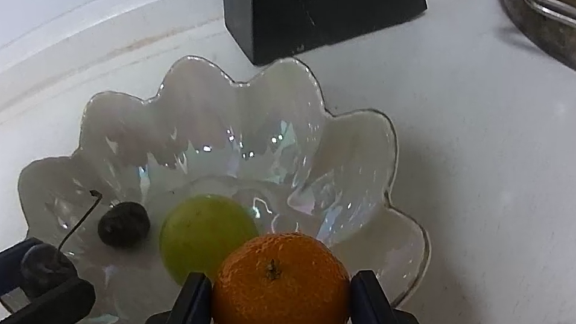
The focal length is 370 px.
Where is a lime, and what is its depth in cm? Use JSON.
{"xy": [202, 229], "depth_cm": 15.9}
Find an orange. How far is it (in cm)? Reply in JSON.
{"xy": [279, 300], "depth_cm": 10.5}
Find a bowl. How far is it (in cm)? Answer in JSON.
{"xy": [262, 142], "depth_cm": 20.3}
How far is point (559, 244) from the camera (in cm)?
17.3
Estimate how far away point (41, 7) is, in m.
0.29
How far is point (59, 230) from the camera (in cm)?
18.2
